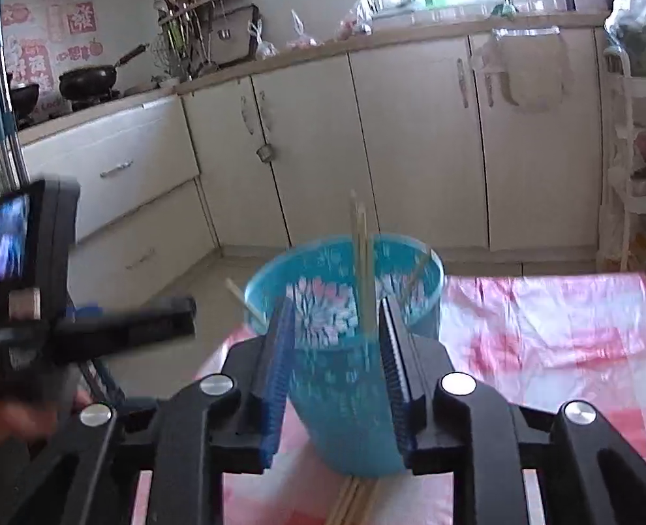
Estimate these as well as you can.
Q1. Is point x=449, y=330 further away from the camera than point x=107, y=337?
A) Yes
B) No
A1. A) Yes

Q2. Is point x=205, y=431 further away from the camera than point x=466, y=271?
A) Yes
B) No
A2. B) No

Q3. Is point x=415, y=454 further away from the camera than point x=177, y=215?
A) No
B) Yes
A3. A) No

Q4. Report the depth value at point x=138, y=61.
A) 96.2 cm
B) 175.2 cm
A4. B) 175.2 cm

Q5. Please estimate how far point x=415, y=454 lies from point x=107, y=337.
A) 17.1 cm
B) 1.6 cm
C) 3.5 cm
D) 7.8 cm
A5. A) 17.1 cm

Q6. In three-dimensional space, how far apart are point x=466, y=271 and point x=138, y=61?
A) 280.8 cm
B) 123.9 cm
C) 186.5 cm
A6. C) 186.5 cm

